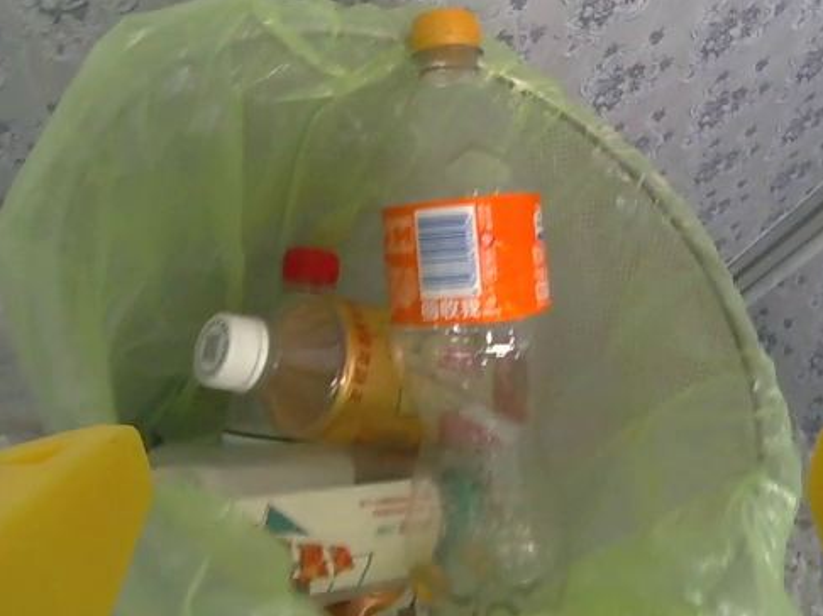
[request] After a 180-degree roll of the camera about its lens axis, is the white cap at [231, 347] pictured to the right or left of the orange cap at [449, 26]?
[reply] right
[request] Which would a vertical shutter slit moving right-to-left across the frame expose first, the white cap at [231, 347] or the orange cap at [449, 26]?
[reply] the orange cap
